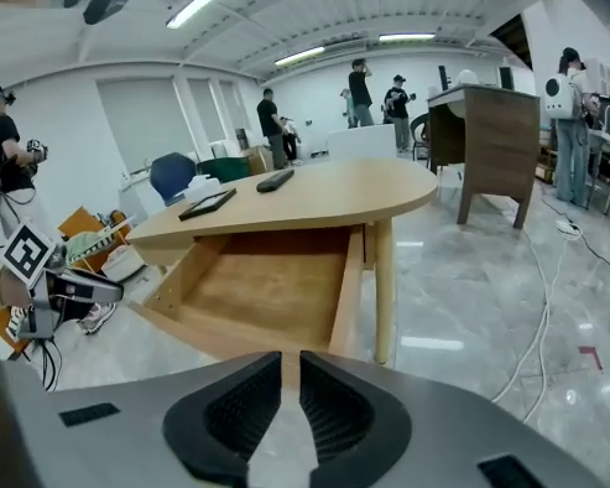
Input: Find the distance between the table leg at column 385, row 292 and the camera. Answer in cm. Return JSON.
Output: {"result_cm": 36.1}
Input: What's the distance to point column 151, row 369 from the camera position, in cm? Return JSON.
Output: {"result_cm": 48.2}
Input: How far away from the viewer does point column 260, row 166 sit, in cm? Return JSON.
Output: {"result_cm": 385.4}
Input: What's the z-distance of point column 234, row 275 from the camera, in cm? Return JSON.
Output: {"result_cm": 35.0}
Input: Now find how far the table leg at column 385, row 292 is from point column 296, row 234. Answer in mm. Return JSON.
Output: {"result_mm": 224}
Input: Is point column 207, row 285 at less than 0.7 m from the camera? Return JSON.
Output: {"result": true}
